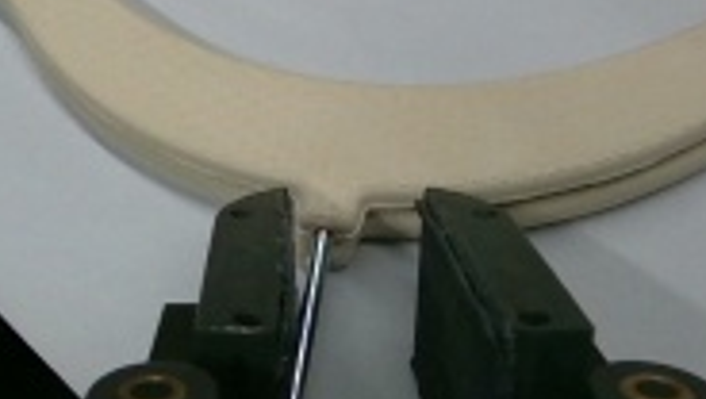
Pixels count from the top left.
The surface at (450, 228) is at a depth of 8.5 cm.
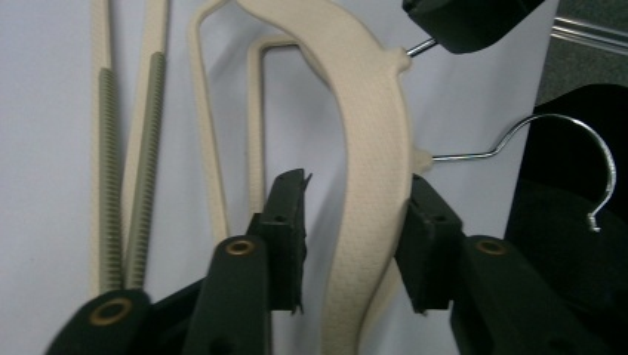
The surface at (288, 340) is at a depth of 11.4 cm.
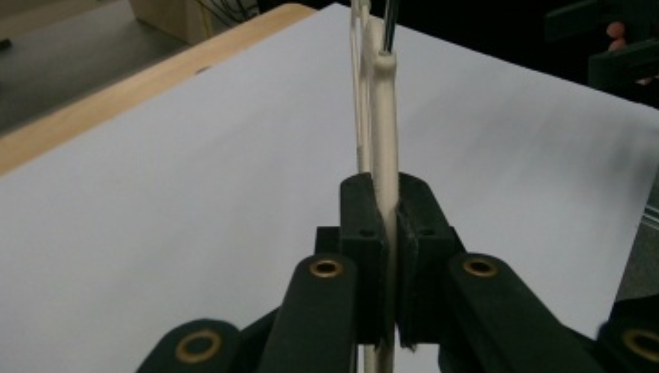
The surface at (143, 160) is at a depth of 39.8 cm.
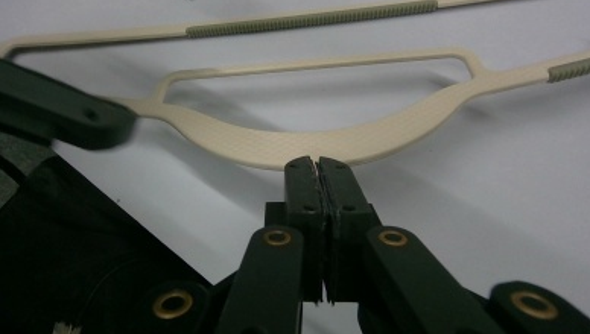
The surface at (37, 301) is at a depth of 22.2 cm.
